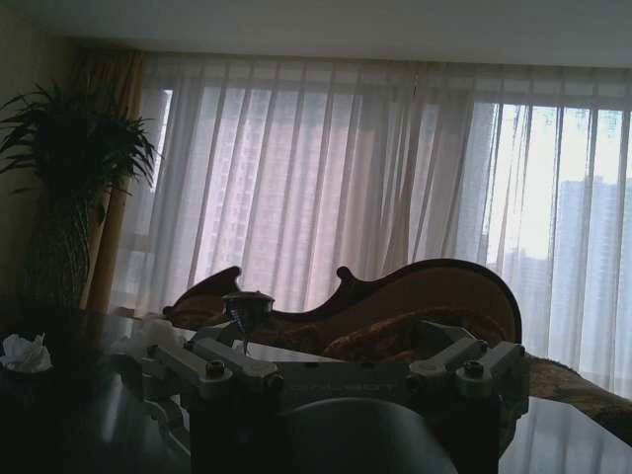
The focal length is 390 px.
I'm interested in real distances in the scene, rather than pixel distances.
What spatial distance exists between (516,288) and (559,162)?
0.796 meters

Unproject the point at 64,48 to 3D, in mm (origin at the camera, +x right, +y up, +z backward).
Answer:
(-1741, 1342, -2684)

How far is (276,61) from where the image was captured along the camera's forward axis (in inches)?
104.46

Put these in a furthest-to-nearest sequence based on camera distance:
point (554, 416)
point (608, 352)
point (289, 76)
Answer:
point (289, 76) > point (608, 352) > point (554, 416)

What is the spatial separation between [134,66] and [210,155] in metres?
0.851

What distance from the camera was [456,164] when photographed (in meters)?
2.397

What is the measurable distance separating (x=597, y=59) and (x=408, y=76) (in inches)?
39.57

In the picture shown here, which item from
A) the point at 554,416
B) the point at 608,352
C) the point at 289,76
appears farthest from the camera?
the point at 289,76

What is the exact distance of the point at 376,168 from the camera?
96.60 inches

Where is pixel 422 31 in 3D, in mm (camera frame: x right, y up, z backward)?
(568, 1080, -1984)

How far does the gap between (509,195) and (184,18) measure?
7.089ft

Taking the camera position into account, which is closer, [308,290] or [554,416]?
[554,416]

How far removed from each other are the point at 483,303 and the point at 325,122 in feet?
4.993

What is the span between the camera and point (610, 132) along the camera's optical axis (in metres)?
2.247

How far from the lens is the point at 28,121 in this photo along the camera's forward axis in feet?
6.289

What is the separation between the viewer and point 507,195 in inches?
91.09

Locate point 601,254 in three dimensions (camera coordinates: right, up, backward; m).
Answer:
(1.647, -0.084, -2.178)

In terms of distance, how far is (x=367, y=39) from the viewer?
2140mm

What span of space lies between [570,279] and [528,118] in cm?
99.2

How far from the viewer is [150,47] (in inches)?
102.81

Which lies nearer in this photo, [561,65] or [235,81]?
[561,65]

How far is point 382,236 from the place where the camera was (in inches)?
94.90
